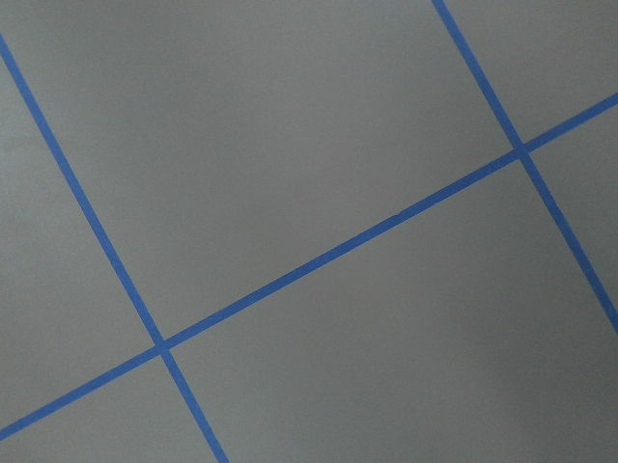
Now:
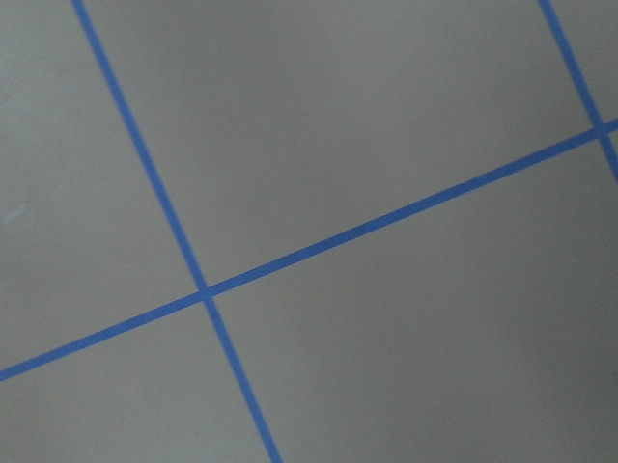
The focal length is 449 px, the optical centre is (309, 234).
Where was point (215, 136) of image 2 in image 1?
[157, 194]
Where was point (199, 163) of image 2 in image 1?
[144, 222]
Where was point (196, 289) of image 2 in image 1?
[153, 344]
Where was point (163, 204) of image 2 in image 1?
[113, 264]
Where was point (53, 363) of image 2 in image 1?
[22, 430]
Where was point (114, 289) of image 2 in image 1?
[74, 352]
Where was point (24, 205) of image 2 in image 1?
out of view
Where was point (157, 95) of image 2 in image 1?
[98, 162]
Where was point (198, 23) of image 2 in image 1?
[130, 90]
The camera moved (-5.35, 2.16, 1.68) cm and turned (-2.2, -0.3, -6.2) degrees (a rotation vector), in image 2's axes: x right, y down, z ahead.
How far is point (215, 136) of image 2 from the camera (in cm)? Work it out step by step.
In image 1: (157, 194)
Lens distortion: small
With the camera's turn undone = (157, 194) rotated by (2.2, 0.3, 6.2) degrees = (165, 161)
Disparity in x = 165 − 215 = -50 px
Pixels from centre = 165 − 309 = -144 px
Depth = (focal length × move right − pixels from centre × move ahead) ÷ disparity = (449 × (-5.35) − (-144) × 1.68) ÷ (-50) = (-2402.15 − (-241.92)) ÷ (-50) = -2160.23 ÷ (-50) = 43.2 cm
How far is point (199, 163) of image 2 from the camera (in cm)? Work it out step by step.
In image 1: (144, 222)
Lens distortion: small
With the camera's turn undone = (144, 222) rotated by (2.2, 0.3, 6.2) degrees = (149, 187)
Disparity in x = 149 − 199 = -50 px
Pixels from centre = 149 − 309 = -160 px
Depth = (focal length × move right − pixels from centre × move ahead) ÷ disparity = (449 × (-5.35) − (-160) × 1.68) ÷ (-50) = (-2402.15 − (-268.8)) ÷ (-50) = -2133.35 ÷ (-50) = 42.7 cm
